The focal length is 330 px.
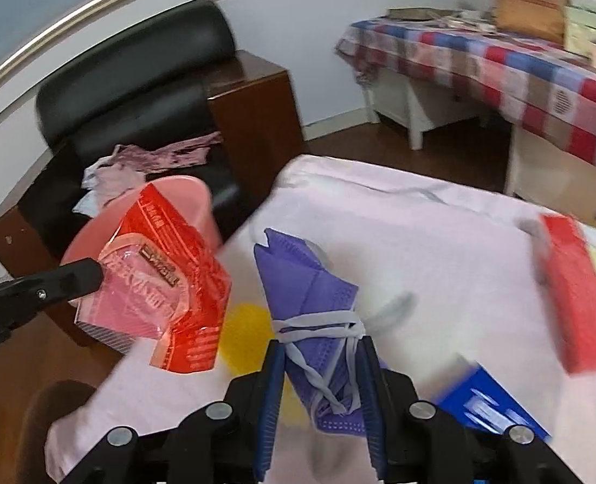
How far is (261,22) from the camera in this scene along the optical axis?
117.4 centimetres

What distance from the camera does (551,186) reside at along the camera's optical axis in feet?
2.31

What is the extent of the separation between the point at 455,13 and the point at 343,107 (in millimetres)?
719

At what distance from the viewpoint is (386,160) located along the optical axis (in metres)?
1.31

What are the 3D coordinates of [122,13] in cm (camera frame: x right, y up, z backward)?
(-68.9, 88.7, -92.6)

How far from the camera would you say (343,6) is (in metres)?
1.21

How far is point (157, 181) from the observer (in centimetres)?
44.3

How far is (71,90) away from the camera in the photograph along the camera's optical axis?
0.91m

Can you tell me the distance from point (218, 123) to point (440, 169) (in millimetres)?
875

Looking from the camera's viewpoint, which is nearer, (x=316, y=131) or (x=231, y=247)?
(x=231, y=247)

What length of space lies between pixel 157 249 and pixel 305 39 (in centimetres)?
142.6

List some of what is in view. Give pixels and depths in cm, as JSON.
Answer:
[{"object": "red box", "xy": [577, 295], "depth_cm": 17.2}, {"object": "blue box", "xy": [491, 402], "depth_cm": 15.1}, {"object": "folded purple face mask", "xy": [312, 299], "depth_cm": 12.9}]

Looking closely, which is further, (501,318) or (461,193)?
(461,193)

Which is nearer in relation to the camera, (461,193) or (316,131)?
(461,193)

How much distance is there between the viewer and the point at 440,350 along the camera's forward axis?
0.21m

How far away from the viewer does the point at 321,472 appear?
17.0 centimetres

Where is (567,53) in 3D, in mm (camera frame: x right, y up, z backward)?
(747, 559, -596)

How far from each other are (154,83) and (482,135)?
4.473ft
